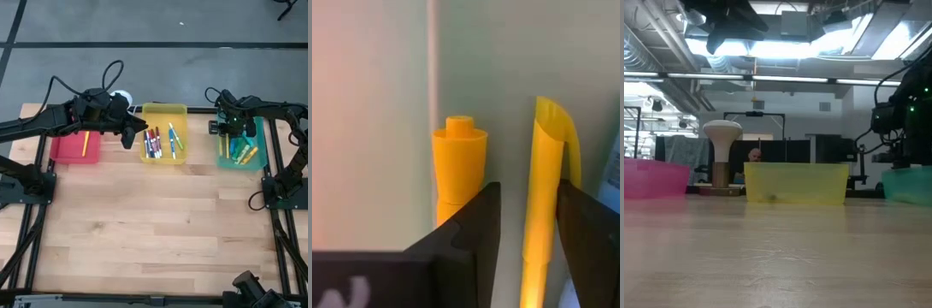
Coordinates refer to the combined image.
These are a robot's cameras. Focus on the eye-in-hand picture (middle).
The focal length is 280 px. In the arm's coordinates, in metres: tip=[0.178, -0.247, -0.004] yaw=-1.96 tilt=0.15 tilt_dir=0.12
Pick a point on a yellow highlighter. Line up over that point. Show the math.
Yellow highlighter: pixel (544, 188)
Going straight down, the gripper lands at: (529, 199)
Gap right in the picture ≈ 0.005 m
Gap up in the picture ≈ 0.009 m
Picture right, in the arm's axes = (cos(yaw), sin(yaw)) = (cos(-1.96), sin(-1.96)) = (-0.379, -0.925)
Picture up, in the arm's axes = (-sin(yaw), cos(yaw)) = (0.925, -0.379)
Move = gap right × picture right + gap up × picture up = 0.005 × (-0.379, -0.925) + 0.009 × (0.925, -0.379) = (0.006, -0.008) m
Goal = tip + move = (0.178, -0.247) + (0.006, -0.008) = (0.184, -0.255) m
Distance to move = √(0.006² + (-0.008)²) = 0.010 m
Lined up before moving (within 0.02 m)? 0.010 < 0.02, so yes
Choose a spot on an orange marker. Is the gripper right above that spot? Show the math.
Orange marker: pixel (459, 159)
Going straight down, the gripper lands at: (529, 199)
Gap right in the picture ≈ -0.024 m
Gap up in the picture ≈ 0.021 m
Picture right, in the arm's axes = (cos(yaw), sin(yaw)) = (cos(-1.96), sin(-1.96)) = (-0.379, -0.925)
Picture up, in the arm's axes = (-sin(yaw), cos(yaw)) = (0.925, -0.379)
Move = gap right × picture right + gap up × picture up = -0.024 × (-0.379, -0.925) + 0.021 × (0.925, -0.379) = (0.029, 0.014) m
Goal = tip + move = (0.178, -0.247) + (0.029, 0.014) = (0.207, -0.233) m
Distance to move = √(0.029² + 0.014²) = 0.032 m
Lined up (within 0.02 m)? 0.032 ≥ 0.02, so no
